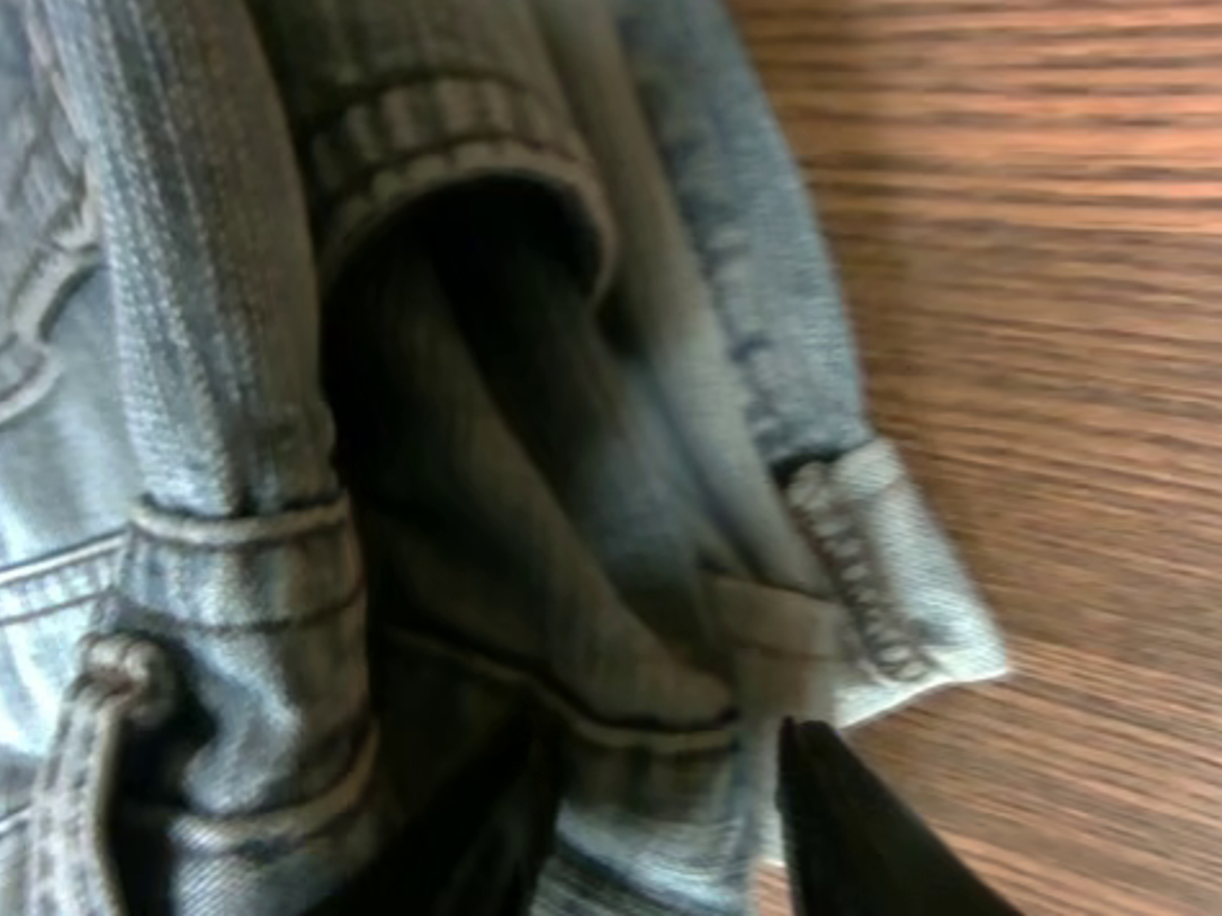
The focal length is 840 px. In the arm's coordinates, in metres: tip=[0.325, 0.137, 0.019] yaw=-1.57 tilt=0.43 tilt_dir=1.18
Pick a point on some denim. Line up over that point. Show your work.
Denim: at (371, 454)
Where the gripper would land: (695, 715)
Error right in the image: about -0.042 m
Error up in the image: about 0.030 m
Image right, in the arm's axes = (cos(yaw), sin(yaw)) = (cos(-1.57), sin(-1.57)) = (0.001, -1.000)
Image up, in the arm's axes = (-sin(yaw), cos(yaw)) = (1.000, 0.001)
Move = error right * image right + error up * image up = -0.042 * (0.001, -1.000) + 0.030 * (1.000, 0.001) = (0.030, 0.042) m
New position = tip + move = (0.325, 0.137) + (0.030, 0.042) = (0.355, 0.179) m
Distance to move = sqrt(0.030^2 + 0.042^2) = 0.052 m
Lined up before moving (within 0.02 m)? 0.052 >= 0.02, so no
